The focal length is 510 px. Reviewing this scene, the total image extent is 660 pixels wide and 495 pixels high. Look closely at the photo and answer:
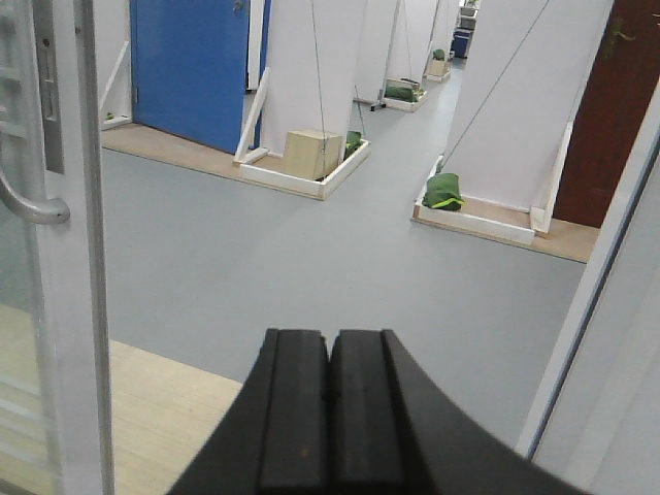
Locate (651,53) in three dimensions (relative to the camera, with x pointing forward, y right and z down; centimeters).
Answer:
(268.5, 172.1, -92.6)

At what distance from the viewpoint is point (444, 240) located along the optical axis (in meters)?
2.61

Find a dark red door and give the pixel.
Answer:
(608,114)

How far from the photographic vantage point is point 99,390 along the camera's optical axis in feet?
2.39

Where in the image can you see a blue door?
[191,62]

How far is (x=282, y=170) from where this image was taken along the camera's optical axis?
302.7cm

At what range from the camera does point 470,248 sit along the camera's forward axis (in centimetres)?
257.5

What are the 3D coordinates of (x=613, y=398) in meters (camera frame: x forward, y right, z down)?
(0.489, 0.277, 0.163)

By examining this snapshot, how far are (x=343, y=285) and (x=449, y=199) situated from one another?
100.2 cm

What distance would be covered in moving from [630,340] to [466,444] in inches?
18.59

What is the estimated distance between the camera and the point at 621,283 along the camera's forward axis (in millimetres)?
444

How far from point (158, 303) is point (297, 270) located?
58.1cm

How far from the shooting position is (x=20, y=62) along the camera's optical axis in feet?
1.89

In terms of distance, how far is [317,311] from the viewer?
6.121ft

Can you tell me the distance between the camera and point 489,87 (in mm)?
2980

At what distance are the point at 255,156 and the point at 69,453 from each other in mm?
2675

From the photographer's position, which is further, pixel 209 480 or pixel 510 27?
pixel 510 27

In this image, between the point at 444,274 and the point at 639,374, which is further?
the point at 444,274

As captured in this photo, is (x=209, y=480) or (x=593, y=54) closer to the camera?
(x=209, y=480)
